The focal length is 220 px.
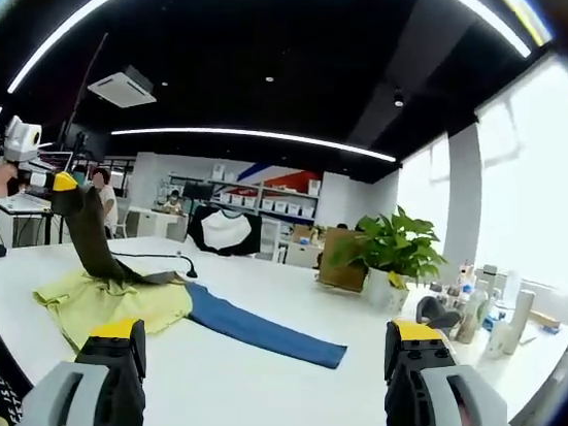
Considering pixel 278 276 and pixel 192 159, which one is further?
pixel 192 159

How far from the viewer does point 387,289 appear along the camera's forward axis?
2.120 feet

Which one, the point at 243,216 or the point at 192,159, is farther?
the point at 192,159

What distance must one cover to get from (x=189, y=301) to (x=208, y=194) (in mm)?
3768

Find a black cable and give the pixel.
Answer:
(149,255)

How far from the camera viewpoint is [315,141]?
3.88m

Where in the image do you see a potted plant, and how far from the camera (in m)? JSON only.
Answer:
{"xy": [392, 253], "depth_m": 0.650}

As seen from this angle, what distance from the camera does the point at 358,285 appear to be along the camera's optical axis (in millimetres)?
859

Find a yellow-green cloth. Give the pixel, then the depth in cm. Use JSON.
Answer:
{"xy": [119, 303], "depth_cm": 31.0}

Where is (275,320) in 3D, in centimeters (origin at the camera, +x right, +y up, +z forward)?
(-1.6, -25.0, 46.4)

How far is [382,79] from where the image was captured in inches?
78.62

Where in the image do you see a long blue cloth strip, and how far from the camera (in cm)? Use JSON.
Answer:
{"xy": [263, 328], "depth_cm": 40.2}

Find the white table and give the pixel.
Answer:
(278, 412)

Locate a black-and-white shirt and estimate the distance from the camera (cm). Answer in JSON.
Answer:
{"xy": [228, 232], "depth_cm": 130.5}

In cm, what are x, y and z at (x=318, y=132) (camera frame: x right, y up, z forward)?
(66.4, 153.4, 392.1)

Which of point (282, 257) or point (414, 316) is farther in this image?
point (282, 257)

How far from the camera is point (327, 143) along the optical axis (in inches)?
152.22

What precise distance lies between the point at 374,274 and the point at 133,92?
11.822 feet

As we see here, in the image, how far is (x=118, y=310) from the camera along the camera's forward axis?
0.28 metres

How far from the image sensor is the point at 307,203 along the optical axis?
5370 millimetres

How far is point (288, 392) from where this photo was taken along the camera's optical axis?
0.22m

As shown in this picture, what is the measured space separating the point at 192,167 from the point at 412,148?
17.336ft

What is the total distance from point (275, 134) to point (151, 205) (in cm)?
396.1
